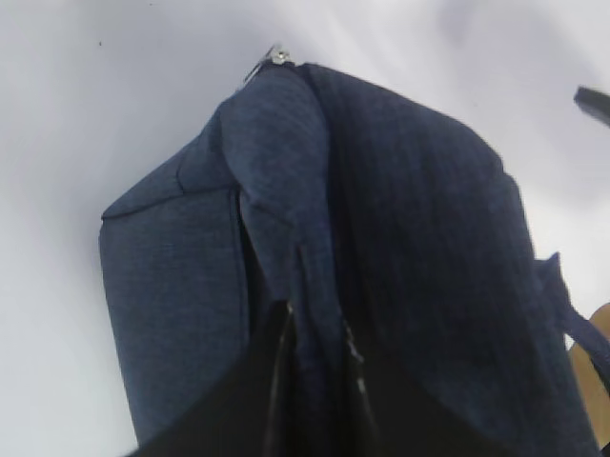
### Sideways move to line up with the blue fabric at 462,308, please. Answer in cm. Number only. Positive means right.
+3.4

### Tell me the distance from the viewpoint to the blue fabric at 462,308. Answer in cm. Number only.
10.9

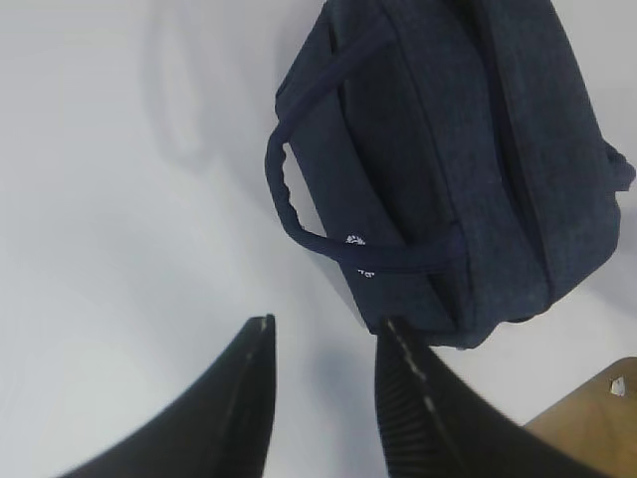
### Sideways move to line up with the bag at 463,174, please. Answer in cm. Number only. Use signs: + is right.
+6.0

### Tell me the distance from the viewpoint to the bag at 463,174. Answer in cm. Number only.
21.2

